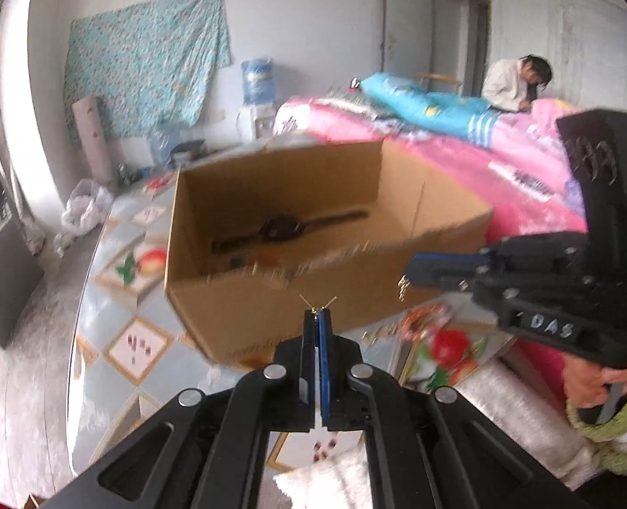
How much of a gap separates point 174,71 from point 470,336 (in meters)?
2.262

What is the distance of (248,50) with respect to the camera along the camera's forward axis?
163.8 centimetres

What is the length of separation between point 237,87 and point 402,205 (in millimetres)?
2056

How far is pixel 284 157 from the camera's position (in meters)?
0.345

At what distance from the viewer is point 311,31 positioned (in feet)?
5.604

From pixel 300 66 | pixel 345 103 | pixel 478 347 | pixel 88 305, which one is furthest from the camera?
pixel 300 66

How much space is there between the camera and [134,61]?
124.8cm

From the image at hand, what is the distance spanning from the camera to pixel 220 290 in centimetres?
16.7

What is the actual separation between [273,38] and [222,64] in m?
0.469

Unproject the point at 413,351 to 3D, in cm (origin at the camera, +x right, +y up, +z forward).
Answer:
(10.0, -9.7, 24.3)

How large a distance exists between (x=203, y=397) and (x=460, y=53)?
3.609 metres

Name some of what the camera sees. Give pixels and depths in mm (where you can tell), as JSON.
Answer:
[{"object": "black wristwatch", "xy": [286, 228], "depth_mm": 359}, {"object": "white furry cloth", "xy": [334, 485], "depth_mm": 165}, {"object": "open cardboard box", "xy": [294, 310], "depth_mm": 209}, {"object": "table", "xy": [137, 345], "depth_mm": 238}, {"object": "person", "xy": [517, 79]}]

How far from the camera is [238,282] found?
0.549ft

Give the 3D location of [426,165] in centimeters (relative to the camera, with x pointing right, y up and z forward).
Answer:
(14.3, 11.2, 30.6)

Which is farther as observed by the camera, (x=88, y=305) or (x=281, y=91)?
(x=281, y=91)

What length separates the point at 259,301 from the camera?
18.8 centimetres

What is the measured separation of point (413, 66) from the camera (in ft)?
7.307

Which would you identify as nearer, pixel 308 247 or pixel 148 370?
pixel 148 370
